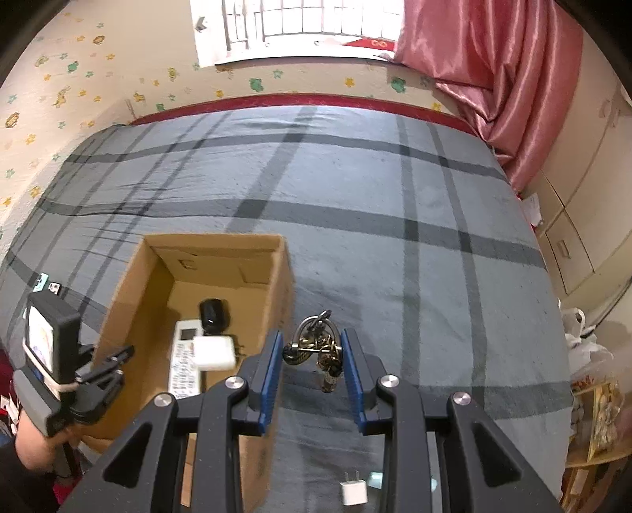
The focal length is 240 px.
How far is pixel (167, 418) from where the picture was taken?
The depth is 5.4 cm.

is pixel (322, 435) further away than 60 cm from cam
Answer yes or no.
No

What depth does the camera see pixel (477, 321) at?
31.4 cm from the camera.

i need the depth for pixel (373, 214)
Approximately 44.3 cm.

